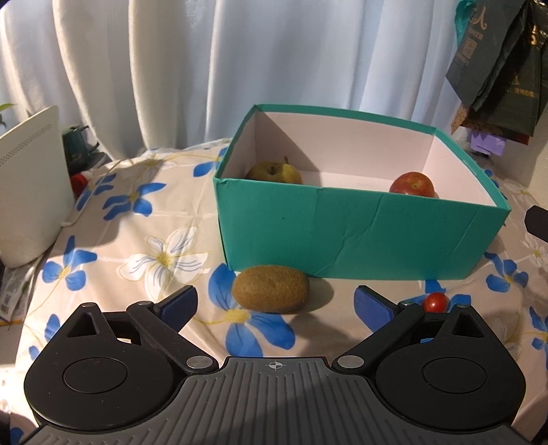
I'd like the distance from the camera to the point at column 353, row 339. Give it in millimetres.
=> 199 millimetres
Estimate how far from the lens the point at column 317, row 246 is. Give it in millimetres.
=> 214 millimetres
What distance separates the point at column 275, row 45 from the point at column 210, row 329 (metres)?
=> 0.47 metres
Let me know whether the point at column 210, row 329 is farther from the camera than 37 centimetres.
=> no
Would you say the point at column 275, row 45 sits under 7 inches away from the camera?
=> no
